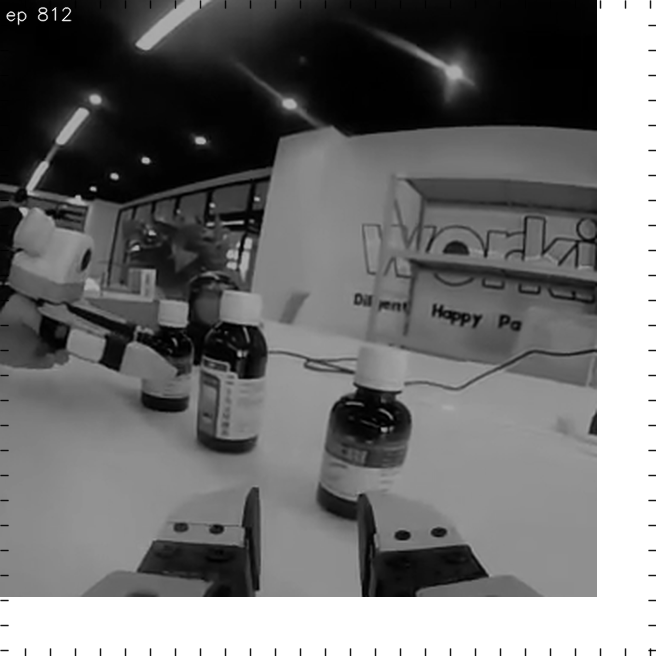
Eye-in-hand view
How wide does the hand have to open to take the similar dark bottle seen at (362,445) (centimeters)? It's about 4.4 cm across.
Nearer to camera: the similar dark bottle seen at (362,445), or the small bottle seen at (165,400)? Should be the similar dark bottle.
